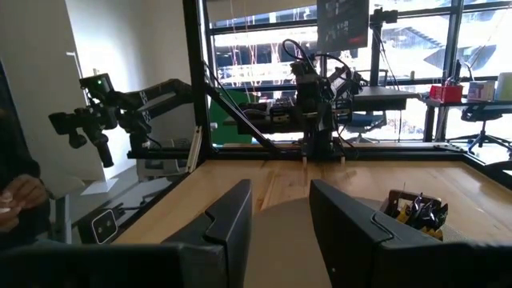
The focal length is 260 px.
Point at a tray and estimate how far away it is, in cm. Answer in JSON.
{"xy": [412, 212], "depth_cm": 34.2}
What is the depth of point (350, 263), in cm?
7.0
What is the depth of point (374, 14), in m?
1.203
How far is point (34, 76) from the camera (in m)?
2.560
